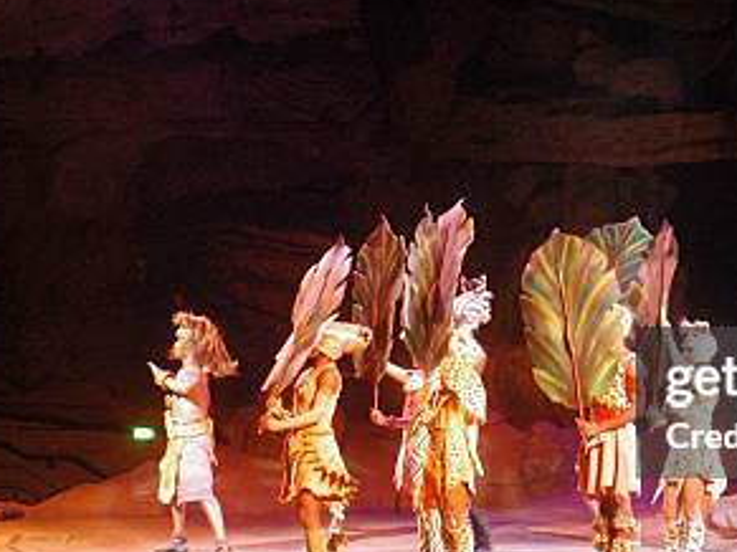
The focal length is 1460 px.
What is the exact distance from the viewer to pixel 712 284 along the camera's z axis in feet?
65.0

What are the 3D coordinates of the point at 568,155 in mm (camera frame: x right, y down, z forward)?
(2495, -1502, 18048)

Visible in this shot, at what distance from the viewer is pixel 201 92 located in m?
17.8

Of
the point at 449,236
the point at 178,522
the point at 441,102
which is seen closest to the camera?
the point at 449,236

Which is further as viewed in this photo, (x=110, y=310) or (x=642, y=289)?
(x=110, y=310)

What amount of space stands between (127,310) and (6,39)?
3.64 m

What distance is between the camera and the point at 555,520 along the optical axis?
13.7m

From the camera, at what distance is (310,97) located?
705 inches

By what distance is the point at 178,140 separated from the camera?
18.7 meters

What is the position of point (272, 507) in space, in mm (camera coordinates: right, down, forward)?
(-933, 2268, 14510)

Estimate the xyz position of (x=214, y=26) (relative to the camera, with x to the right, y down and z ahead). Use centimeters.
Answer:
(-182, -295, 1738)

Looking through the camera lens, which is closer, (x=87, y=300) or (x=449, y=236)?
(x=449, y=236)

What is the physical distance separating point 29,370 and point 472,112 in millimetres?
6205

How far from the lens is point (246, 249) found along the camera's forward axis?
1888 centimetres

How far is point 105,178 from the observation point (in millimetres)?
18198

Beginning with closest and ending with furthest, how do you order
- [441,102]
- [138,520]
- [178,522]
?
[178,522] → [138,520] → [441,102]

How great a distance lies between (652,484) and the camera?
1624 centimetres

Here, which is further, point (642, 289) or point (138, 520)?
point (138, 520)

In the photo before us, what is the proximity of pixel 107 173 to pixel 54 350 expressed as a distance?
224cm

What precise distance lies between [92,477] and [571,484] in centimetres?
549

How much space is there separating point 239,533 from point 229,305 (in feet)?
21.4

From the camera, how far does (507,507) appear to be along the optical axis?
49.3 ft

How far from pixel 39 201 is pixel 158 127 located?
68.2 inches
